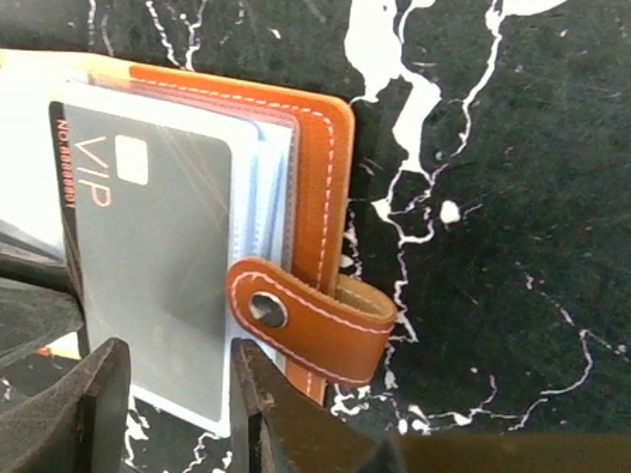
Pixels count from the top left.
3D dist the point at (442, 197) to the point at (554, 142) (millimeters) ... 22
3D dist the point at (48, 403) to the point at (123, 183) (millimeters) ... 68
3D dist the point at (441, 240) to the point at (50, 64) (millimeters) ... 105
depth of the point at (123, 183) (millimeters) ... 147
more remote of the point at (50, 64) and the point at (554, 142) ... point at (50, 64)
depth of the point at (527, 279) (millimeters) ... 128
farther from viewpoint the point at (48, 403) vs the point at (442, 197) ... point at (442, 197)
